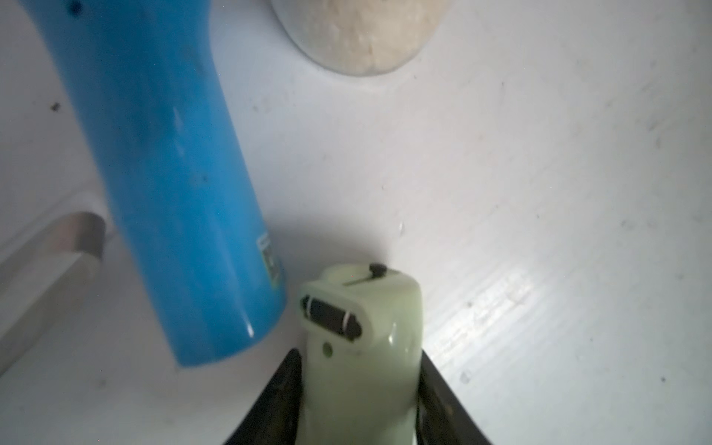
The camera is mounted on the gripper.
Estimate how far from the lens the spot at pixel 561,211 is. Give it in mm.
About 99 millimetres.
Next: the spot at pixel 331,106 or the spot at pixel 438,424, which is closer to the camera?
The closer one is the spot at pixel 438,424.
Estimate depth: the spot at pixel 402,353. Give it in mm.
Around 71 millimetres.
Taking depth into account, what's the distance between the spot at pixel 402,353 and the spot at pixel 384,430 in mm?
Around 21 millimetres.
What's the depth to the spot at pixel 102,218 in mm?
The camera is 90 millimetres from the spot at pixel 102,218.
